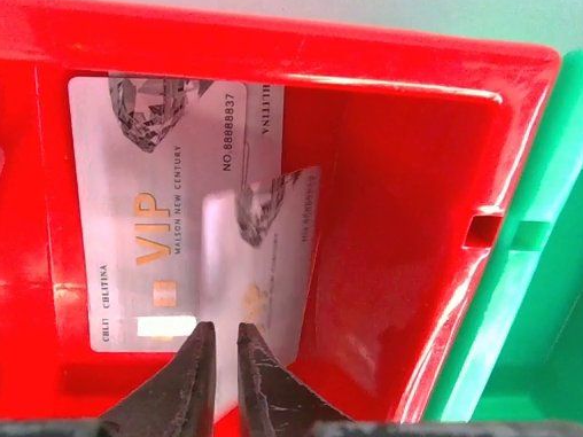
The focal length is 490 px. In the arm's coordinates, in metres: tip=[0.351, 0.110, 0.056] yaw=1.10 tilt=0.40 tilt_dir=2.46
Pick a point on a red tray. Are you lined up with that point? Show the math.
Red tray: pixel (391, 276)
Spot straight below the gripper: (220, 294)
Gap right in the image ≈ 0.043 m
Gap up in the image ≈ 0.025 m
Image right, in the arm's axes = (cos(yaw), sin(yaw)) = (cos(1.10), sin(1.10)) = (0.454, 0.891)
Image up, in the arm's axes = (-sin(yaw), cos(yaw)) = (-0.891, 0.454)
Move = gap right · image right + gap up · image up = 0.043 · (0.454, 0.891) + 0.025 · (-0.891, 0.454) = (-0.003, 0.050) m
Target = tip + move = (0.351, 0.110) + (-0.003, 0.050) = (0.348, 0.160) m
Length of the move = √((-0.003)² + 0.050²) = 0.050 m
Lined up (within 0.02 m)? 0.050 ≥ 0.02, so no
